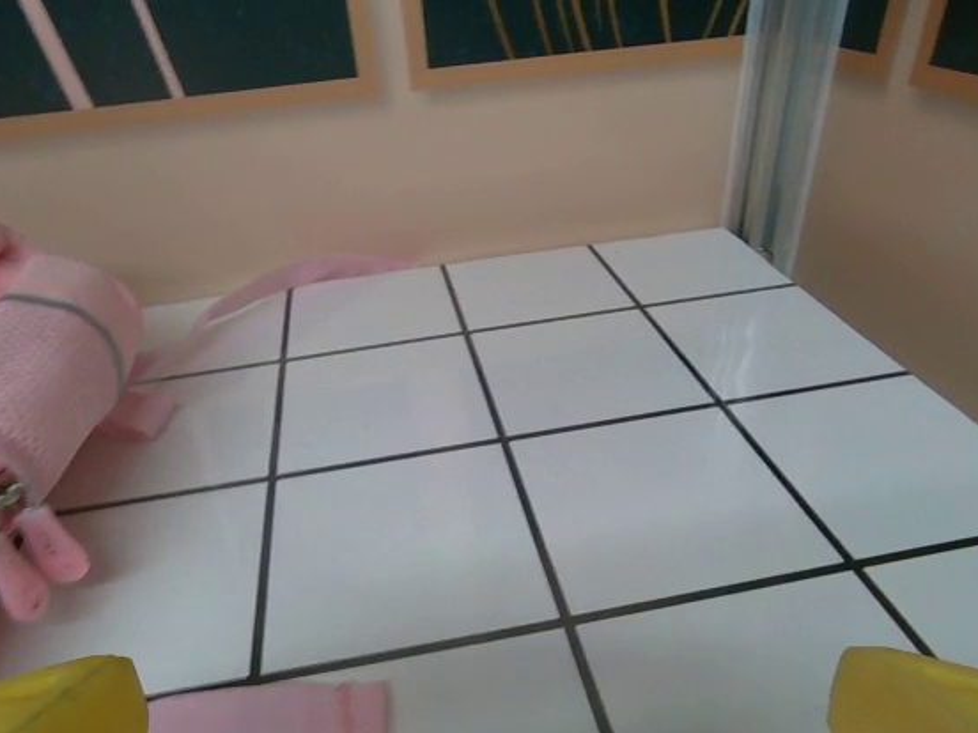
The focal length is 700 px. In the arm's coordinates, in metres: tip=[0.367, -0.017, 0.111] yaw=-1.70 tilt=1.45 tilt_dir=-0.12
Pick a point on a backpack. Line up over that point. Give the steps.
Backpack: at (13, 354)
Where the gripper would land: below the picture
Gap right in the picture ~ -0.159 m
Gap up in the picture ~ 0.151 m
Picture right, in the arm's axes = (cos(yaw), sin(yaw)) = (cos(-1.70), sin(-1.70)) = (-0.129, -0.992)
Picture up, in the arm's axes = (-sin(yaw), cos(yaw)) = (0.992, -0.129)
Move = gap right * picture right + gap up * picture up = -0.159 * (-0.129, -0.992) + 0.151 * (0.992, -0.129) = (0.170, 0.138) m
New position = tip + move = (0.367, -0.017) + (0.170, 0.138) = (0.537, 0.121) m
Length of the move = sqrt(0.170**2 + 0.138**2) = 0.219 m
Lined up before the move (within 0.02 m)? 0.219 >= 0.02, so no
